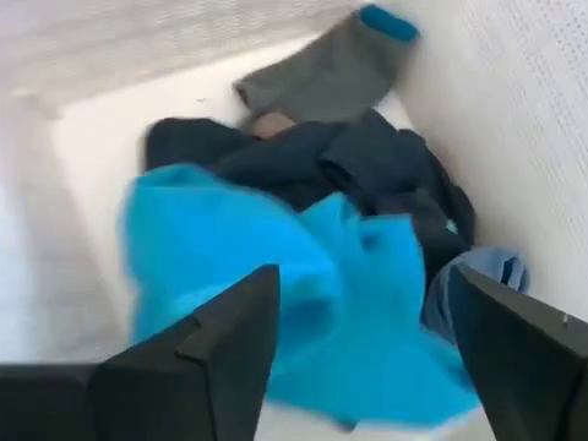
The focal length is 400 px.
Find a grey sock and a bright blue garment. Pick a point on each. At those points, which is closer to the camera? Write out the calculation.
Grey sock: pixel (331, 67), depth ≈ 31.1 cm
Bright blue garment: pixel (221, 239), depth ≈ 14.9 cm
Compare the depths: 14.9 < 31.1
Answer: bright blue garment
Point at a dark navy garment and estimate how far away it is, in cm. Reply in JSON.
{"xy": [343, 165], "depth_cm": 23.4}
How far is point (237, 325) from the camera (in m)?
0.071
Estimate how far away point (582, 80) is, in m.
0.193
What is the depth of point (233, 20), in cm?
27.3
